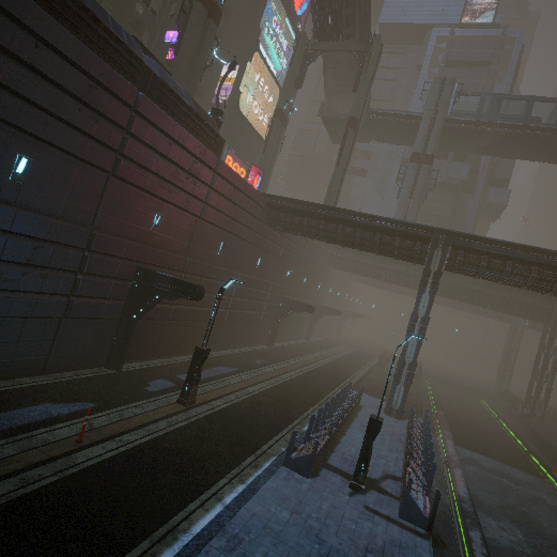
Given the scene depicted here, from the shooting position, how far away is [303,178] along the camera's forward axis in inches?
2522

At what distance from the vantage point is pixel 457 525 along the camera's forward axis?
1284cm

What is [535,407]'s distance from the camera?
34.3m

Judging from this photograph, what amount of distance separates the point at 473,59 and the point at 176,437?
5666 cm

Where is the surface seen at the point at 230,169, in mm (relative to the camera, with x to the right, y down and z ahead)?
(-2849, -6632, 20853)

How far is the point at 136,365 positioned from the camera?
18.0 metres

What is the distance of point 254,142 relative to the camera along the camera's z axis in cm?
4084

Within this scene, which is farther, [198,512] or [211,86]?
[211,86]

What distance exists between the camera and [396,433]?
18.5 m

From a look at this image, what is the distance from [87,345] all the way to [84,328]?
865mm

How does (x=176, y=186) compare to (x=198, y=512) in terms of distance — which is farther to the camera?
(x=176, y=186)

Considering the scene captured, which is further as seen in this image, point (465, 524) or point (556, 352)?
point (556, 352)

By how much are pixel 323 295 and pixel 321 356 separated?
1359 centimetres

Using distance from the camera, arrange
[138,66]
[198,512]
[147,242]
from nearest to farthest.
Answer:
[198,512] → [138,66] → [147,242]

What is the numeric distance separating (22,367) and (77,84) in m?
10.3

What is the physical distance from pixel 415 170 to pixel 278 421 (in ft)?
89.6

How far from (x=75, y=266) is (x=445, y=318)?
74395mm

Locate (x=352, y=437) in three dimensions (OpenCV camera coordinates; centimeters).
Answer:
(355, 755, 1621)

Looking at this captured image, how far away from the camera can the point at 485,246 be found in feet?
65.0

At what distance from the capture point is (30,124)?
11.2 metres

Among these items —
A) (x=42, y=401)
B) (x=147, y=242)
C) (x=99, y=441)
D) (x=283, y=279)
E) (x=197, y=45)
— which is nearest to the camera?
(x=99, y=441)

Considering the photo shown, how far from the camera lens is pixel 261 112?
39.9 meters

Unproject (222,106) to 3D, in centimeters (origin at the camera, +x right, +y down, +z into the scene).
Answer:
(-565, -1788, 3556)
